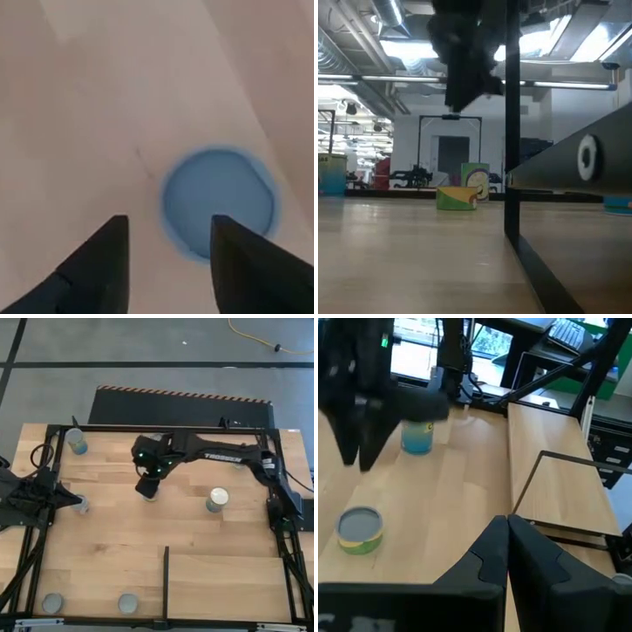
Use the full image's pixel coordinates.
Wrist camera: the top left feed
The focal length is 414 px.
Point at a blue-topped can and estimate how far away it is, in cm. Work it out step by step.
Location: (219, 200)
Opposite edges: (164, 222), (269, 175)
Size in the image = √((269 − 164)² + (222 − 175)²) = 115 px
Real size ≈ 6.3 cm
Distance from the camera = focal length × real size / size in the image = 414 × 6.3 / 115 = 22.7 cm
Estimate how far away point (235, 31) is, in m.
0.251
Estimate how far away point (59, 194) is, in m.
0.277
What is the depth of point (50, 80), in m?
0.277
